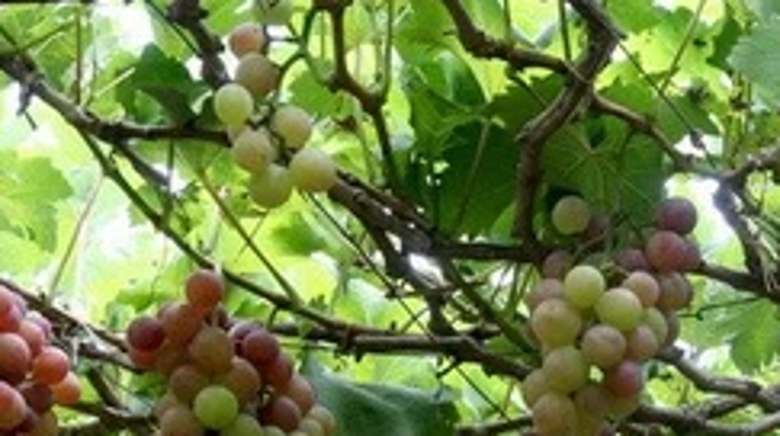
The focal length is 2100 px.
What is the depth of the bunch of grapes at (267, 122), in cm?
167.1
